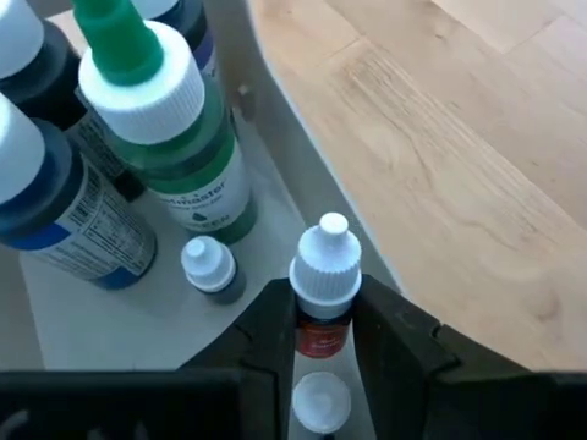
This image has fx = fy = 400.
### How far away from the viewer does the surface at x=71, y=293 sit in centimeters?
16.9

### What's the range from the camera to the cap @ x=328, y=254 in centimeters?
8.6

### For this photo, is the small white-capped food coloring bottle @ x=324, y=284 or the surface at x=186, y=236 closer to the camera?
small white-capped food coloring bottle @ x=324, y=284

### Does the surface at x=549, y=257 lie farther from the camera than the surface at x=413, y=418? True or false?
true

